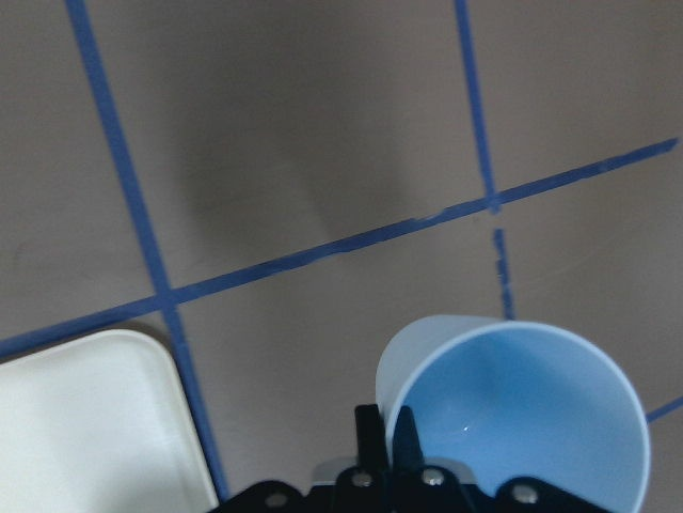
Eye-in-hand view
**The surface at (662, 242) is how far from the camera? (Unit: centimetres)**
42.9 centimetres.

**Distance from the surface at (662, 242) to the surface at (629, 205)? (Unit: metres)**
Best guess: 0.051 metres.

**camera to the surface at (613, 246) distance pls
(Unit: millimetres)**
The surface at (613, 246) sits about 414 millimetres away.

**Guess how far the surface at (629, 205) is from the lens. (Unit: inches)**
That's 16.2 inches.

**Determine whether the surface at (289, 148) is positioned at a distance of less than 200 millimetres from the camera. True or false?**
False.

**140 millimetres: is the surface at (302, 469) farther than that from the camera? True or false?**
True.

